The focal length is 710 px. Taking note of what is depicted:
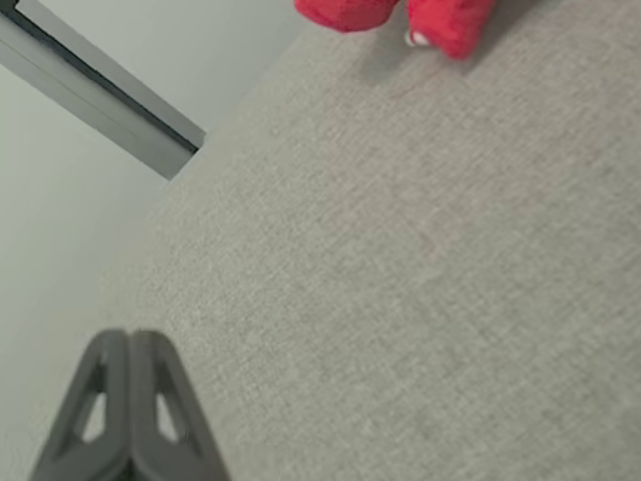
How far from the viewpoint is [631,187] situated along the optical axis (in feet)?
0.642

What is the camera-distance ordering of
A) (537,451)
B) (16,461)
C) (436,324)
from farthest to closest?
(16,461), (436,324), (537,451)

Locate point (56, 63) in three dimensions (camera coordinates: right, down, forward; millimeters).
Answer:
(-248, -172, 648)

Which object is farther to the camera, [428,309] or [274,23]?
[274,23]

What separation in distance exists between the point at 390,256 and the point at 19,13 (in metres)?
0.532

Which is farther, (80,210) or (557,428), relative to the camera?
(80,210)

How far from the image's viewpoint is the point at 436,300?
0.214m

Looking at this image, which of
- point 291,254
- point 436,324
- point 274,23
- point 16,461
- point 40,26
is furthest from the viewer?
point 274,23

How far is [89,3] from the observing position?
2.069ft

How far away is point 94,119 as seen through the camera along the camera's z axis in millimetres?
686

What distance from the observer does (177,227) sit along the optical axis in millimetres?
368

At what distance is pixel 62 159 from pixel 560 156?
0.580 meters

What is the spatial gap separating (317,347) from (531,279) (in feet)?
0.225

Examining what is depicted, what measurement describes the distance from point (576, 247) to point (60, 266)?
2.164ft

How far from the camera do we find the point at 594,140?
0.211m

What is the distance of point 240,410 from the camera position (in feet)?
0.791

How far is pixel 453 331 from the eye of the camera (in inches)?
8.01

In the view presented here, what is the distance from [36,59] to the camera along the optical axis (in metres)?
0.638

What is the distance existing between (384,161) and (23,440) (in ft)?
0.786

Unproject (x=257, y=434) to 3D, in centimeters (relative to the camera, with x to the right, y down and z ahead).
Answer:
(-2.0, 6.3, 22.9)

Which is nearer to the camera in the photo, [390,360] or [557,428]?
[557,428]

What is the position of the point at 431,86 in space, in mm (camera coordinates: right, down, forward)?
(37, -55, 275)

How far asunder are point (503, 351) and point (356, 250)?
0.233 feet
